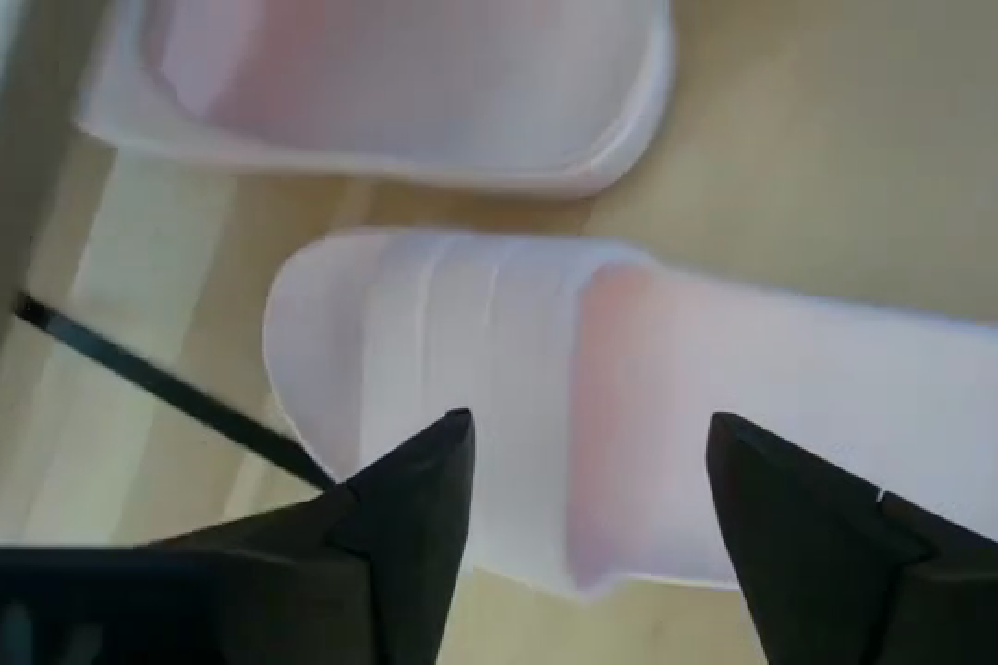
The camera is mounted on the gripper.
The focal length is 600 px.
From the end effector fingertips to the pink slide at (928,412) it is 10.4 centimetres.
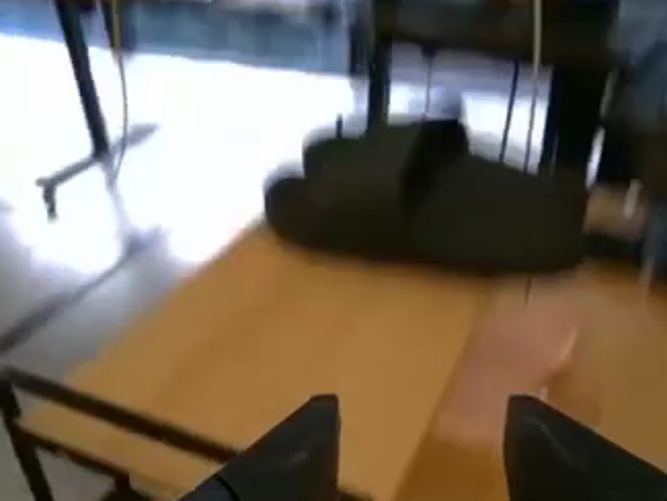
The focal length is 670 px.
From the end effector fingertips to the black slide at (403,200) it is 34.3 centimetres.
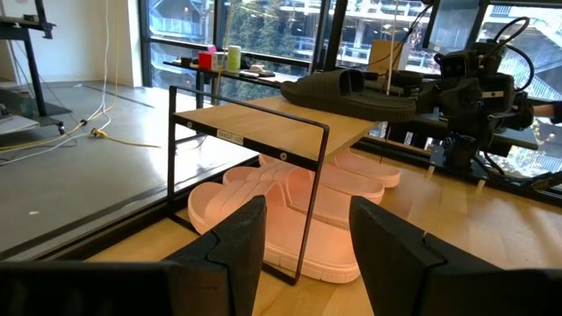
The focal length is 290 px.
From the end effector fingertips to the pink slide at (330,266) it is 23.5 centimetres.
